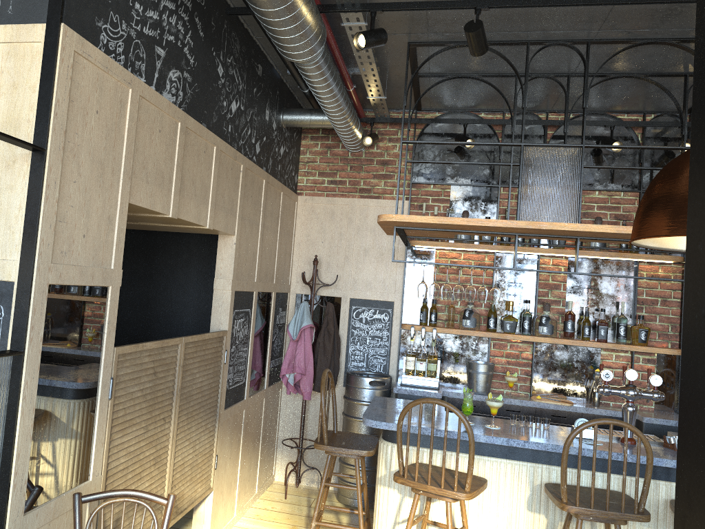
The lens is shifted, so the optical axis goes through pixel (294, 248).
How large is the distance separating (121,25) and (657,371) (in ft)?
15.0

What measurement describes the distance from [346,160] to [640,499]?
340 cm

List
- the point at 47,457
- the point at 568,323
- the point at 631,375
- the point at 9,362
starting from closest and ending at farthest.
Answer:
1. the point at 9,362
2. the point at 47,457
3. the point at 631,375
4. the point at 568,323

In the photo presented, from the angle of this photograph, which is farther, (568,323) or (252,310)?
(568,323)

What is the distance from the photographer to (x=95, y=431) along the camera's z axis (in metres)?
2.42

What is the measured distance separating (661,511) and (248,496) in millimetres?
2712

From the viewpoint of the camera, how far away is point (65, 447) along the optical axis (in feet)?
7.32

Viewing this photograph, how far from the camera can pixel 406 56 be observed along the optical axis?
412 cm

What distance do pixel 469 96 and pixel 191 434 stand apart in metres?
3.30

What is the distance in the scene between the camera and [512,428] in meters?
3.60

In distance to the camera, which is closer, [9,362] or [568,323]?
[9,362]

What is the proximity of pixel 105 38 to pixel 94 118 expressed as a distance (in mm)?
325

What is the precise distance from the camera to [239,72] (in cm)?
380

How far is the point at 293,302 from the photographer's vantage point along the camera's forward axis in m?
5.40

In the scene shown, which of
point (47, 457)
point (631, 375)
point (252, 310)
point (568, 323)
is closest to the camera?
point (47, 457)

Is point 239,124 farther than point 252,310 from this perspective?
No

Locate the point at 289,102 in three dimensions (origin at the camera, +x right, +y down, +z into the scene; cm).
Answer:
(-5, -121, 503)

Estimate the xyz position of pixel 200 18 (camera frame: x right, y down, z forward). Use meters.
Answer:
(-0.50, -1.21, 3.18)

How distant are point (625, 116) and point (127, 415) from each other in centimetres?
447

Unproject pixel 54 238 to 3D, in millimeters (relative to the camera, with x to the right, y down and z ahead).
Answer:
(-826, -35, 2082)

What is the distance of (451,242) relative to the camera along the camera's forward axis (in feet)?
16.5

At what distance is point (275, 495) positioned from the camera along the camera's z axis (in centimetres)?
494

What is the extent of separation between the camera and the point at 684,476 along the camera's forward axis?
343mm
